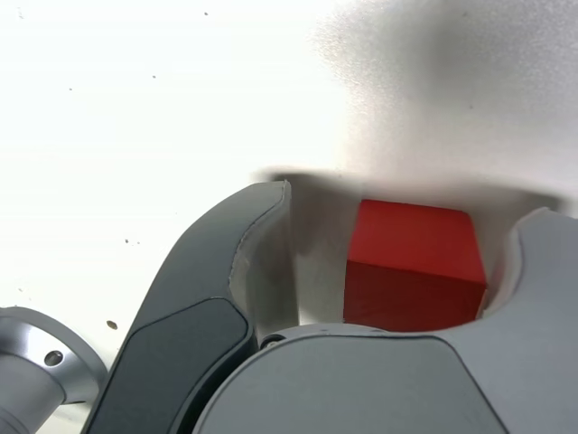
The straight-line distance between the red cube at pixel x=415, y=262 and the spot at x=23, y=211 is 22.0 cm.
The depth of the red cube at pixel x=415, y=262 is 10.7 cm.
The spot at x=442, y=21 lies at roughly 10.1 cm from the camera.
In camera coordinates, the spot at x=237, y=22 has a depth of 11.7 cm.
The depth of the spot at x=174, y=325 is 7.1 cm.
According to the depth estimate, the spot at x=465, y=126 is 11.4 cm from the camera.
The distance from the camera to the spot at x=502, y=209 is 12.5 cm.
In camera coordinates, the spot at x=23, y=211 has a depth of 20.7 cm.
